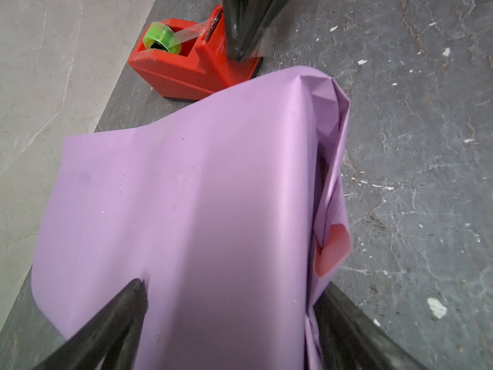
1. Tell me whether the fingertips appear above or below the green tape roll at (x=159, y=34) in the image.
The fingertips appear below the green tape roll at (x=159, y=34) in the image.
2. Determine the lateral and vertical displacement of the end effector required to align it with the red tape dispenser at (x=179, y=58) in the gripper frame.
Roughly 4.9 cm left and 9.3 cm up.
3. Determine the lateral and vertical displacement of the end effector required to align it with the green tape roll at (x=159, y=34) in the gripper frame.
Roughly 7.3 cm left and 11.5 cm up.
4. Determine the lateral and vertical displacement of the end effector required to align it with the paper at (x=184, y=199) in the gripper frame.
Roughly 2.1 cm left and 3.3 cm up.
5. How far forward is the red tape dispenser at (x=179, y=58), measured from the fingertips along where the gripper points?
Close to 18.1 cm.
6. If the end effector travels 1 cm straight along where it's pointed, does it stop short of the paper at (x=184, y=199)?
Yes
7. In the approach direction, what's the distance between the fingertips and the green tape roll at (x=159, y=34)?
20.2 cm along the approach axis.
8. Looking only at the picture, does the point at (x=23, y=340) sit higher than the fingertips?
No.
